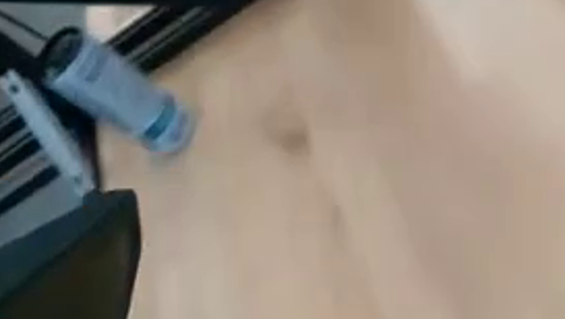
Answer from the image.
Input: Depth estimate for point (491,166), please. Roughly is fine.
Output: around 50 centimeters
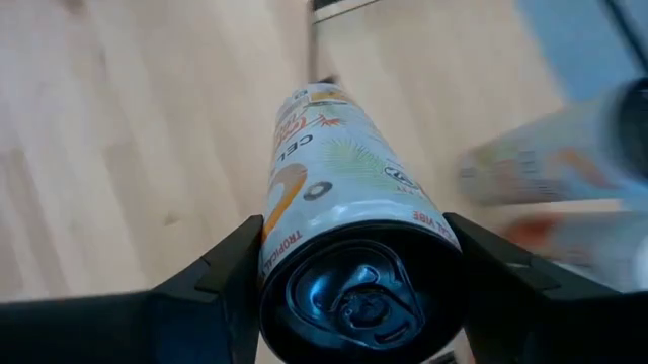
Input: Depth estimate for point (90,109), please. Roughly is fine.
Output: around 44 centimeters
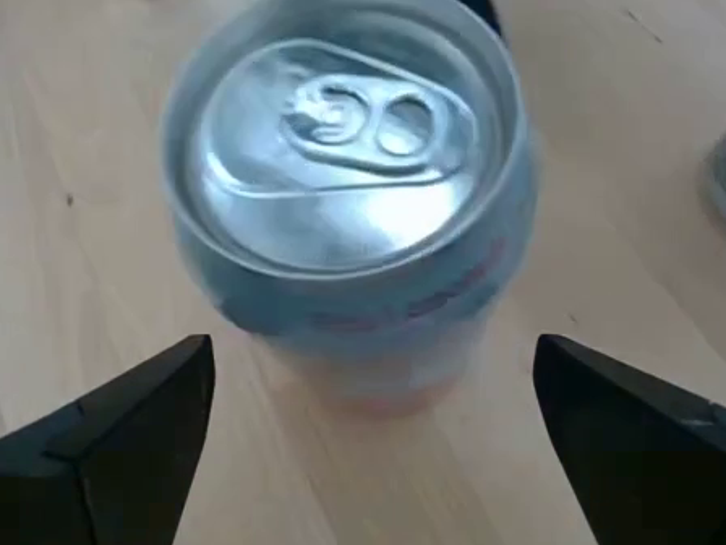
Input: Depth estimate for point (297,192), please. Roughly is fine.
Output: around 10 centimeters
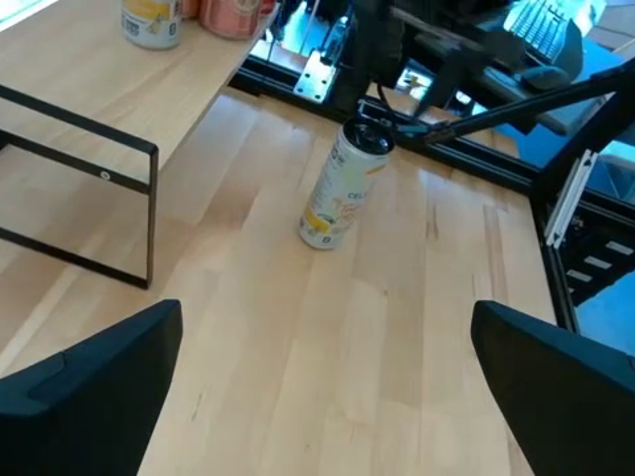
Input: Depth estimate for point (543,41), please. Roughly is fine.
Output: around 98 centimeters
